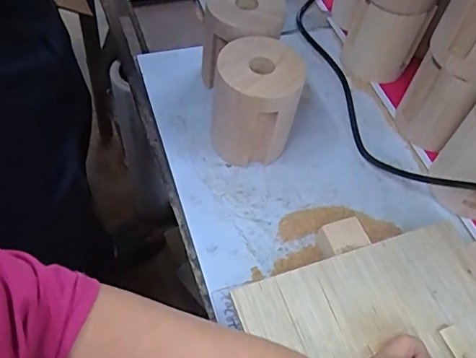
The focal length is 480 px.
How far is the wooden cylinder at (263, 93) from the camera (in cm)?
46.4
